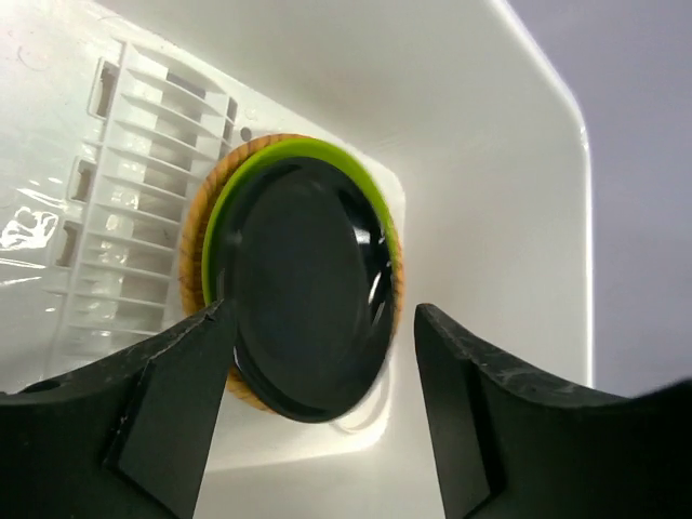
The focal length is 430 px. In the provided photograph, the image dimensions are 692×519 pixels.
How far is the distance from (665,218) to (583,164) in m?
0.143

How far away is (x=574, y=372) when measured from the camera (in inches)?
10.61

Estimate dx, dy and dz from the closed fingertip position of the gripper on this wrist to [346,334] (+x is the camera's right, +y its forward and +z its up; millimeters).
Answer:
(11, 119, -28)

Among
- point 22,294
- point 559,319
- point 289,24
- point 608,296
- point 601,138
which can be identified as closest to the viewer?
point 22,294

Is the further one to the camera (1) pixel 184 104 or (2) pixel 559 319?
(2) pixel 559 319

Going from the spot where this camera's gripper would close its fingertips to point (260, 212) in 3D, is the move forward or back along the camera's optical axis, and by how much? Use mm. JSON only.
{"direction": "forward", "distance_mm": 82}

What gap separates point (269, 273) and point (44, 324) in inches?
4.22

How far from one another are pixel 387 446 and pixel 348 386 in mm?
99

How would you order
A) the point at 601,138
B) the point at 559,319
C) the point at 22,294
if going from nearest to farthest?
the point at 22,294, the point at 559,319, the point at 601,138

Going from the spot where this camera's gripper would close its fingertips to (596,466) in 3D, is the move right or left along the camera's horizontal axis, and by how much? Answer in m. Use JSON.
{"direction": "right", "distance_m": 0.035}

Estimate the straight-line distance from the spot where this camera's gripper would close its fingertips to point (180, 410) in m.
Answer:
0.062

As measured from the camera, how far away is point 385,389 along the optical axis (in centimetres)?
35.2

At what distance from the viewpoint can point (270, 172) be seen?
0.757ft

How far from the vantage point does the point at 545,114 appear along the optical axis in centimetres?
27.6

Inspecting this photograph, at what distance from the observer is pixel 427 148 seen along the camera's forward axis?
331 millimetres

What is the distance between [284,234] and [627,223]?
0.328 meters

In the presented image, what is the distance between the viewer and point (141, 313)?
0.217 meters

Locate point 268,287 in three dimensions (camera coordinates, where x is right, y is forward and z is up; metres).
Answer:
(-0.038, 0.234, -0.013)

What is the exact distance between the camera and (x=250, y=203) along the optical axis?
22.6 centimetres

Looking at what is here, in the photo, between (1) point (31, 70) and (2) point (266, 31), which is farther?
(2) point (266, 31)

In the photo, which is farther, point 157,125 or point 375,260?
point 375,260

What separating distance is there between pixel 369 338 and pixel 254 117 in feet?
0.530

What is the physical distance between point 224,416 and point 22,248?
137mm

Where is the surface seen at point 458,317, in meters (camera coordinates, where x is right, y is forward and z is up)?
(0.096, 0.337, -0.043)

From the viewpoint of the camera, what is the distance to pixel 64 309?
194mm

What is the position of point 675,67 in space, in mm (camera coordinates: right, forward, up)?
(260, 325, 151)

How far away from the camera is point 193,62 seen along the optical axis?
24.4 centimetres
